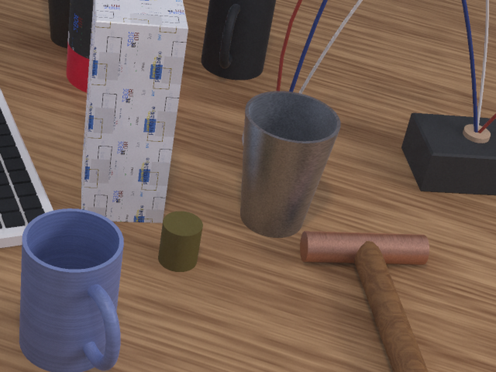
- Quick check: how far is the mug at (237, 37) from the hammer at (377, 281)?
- 370 mm
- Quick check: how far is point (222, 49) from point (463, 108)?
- 293 mm
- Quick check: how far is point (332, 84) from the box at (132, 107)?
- 387 mm
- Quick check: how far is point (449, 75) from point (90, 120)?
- 546 mm
